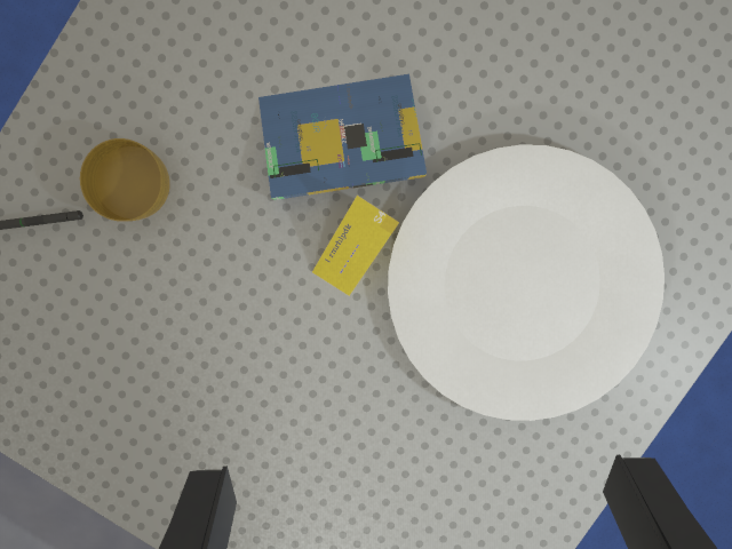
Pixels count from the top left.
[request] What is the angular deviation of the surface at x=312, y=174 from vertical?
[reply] Around 77°
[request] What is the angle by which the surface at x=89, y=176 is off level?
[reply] Around 84°
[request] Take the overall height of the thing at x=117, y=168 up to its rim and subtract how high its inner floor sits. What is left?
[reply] Around 2.2 cm
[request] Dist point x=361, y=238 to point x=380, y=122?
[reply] Around 10.9 cm
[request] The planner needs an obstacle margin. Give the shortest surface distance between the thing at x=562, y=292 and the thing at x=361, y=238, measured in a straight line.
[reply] Around 0.5 cm
